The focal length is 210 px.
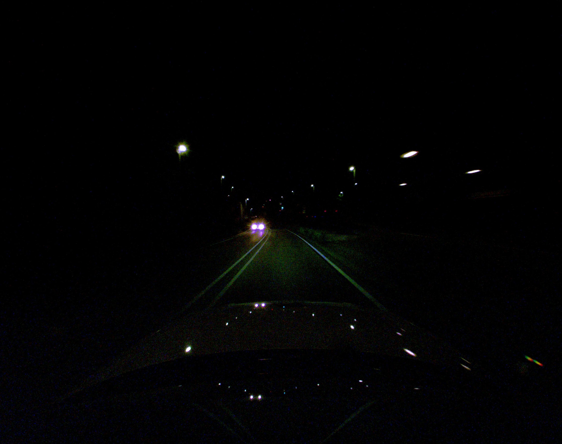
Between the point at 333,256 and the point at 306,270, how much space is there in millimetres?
2829

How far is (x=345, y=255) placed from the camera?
817 centimetres

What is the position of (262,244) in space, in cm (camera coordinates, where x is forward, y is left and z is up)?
(1436, 157, -158)

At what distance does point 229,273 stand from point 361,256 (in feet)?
15.5

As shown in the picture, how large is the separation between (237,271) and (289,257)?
2.84 metres

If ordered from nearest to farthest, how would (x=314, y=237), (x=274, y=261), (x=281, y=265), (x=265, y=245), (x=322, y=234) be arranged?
(x=281, y=265) → (x=274, y=261) → (x=265, y=245) → (x=322, y=234) → (x=314, y=237)

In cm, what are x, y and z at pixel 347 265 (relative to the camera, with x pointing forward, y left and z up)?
(701, -208, -147)

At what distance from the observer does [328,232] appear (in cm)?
1467

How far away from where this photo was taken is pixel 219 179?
49.2 m

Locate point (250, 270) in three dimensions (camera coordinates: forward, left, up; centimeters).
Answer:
(662, 110, -155)

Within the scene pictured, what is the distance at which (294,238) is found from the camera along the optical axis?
18813mm

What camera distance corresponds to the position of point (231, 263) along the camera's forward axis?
7.77 metres

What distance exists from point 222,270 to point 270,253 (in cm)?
364

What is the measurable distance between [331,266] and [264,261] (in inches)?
99.5

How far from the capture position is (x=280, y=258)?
28.7 feet

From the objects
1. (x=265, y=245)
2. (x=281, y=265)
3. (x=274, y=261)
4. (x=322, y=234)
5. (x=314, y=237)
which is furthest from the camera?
(x=314, y=237)

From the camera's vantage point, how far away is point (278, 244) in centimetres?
1400

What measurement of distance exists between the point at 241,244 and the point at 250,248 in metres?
2.75

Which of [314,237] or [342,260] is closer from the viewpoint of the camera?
[342,260]

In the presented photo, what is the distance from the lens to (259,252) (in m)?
10.5

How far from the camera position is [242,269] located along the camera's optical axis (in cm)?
685

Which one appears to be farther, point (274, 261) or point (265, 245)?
point (265, 245)
